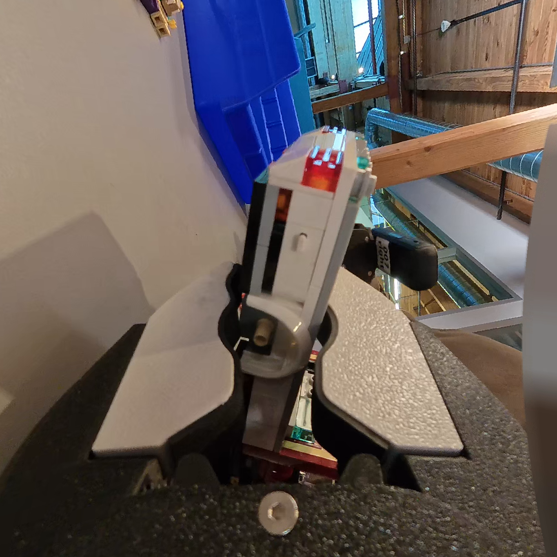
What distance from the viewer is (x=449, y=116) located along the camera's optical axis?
15.749ft

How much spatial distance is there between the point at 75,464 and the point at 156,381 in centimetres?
2.1

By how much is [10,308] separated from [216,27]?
1.154 ft

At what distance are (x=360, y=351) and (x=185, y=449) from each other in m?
0.046

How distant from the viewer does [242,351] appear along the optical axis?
99 mm

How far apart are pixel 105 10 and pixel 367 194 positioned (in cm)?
18.9

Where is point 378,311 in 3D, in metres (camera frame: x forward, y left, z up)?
(0.097, -0.030, -0.010)

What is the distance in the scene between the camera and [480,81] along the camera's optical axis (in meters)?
3.681

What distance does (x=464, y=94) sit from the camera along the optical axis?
438.3 cm

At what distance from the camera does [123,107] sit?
0.560 feet

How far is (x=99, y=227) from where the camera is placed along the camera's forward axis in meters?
0.126

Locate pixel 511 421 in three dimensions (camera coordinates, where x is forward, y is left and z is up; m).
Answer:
(0.066, -0.047, -0.029)

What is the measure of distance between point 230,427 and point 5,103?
110 millimetres

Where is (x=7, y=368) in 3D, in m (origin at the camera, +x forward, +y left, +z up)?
(0.078, 0.065, -0.022)

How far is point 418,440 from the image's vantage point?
2.47 inches

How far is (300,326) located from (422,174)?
1.948m

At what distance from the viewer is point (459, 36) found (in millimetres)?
4350

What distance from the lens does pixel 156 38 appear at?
25.0cm
